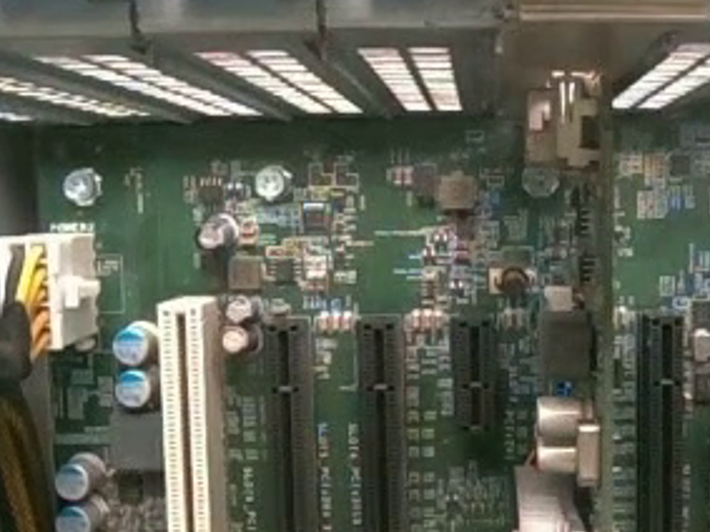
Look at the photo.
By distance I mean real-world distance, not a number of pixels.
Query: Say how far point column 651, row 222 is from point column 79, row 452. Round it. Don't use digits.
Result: fourteen centimetres
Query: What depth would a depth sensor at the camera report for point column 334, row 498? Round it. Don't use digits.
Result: twenty-two centimetres
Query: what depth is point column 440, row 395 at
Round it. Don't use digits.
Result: twenty-two centimetres
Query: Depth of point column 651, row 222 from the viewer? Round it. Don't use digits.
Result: twenty-one centimetres
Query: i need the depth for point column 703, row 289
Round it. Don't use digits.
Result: twenty-one centimetres
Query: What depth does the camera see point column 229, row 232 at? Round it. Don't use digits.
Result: twenty-two centimetres
